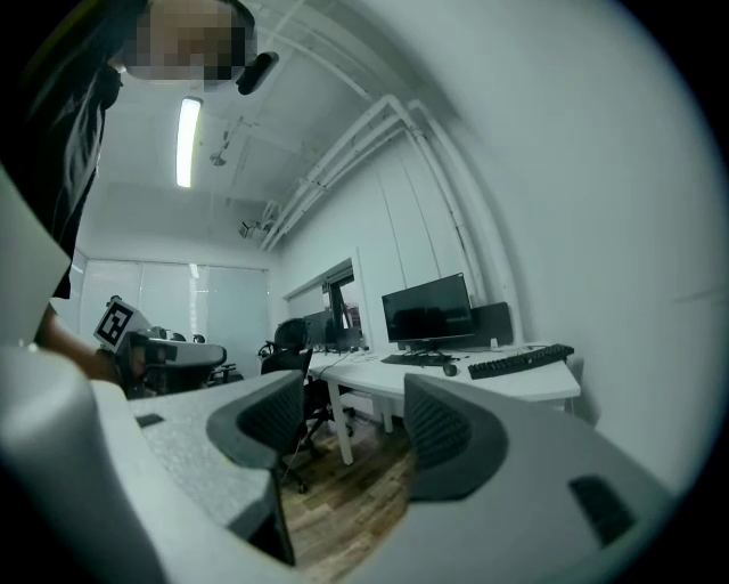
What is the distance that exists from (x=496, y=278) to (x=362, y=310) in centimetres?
119.0

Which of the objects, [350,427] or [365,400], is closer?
[350,427]

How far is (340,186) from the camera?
2.10 meters

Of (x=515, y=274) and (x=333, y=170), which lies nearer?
(x=515, y=274)

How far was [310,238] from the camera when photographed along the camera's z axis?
2.59 metres

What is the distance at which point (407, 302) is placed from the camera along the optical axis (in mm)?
1160

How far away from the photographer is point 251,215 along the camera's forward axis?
3141 millimetres

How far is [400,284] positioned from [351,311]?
0.97 metres

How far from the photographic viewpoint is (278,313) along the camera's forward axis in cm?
317.8

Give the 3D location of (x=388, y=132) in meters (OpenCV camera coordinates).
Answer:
(0.314, -1.633, 1.398)

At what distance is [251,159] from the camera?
6.624ft

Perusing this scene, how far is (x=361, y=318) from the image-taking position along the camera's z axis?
68.02 inches

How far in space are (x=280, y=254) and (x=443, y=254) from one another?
129.05 inches

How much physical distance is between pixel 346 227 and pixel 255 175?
2018mm

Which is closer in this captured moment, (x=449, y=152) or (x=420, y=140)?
(x=449, y=152)

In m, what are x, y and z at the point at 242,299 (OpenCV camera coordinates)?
(-2.079, 0.149, 2.740)

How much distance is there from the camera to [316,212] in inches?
98.70

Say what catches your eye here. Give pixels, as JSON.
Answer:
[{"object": "keyboard", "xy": [517, 359]}]
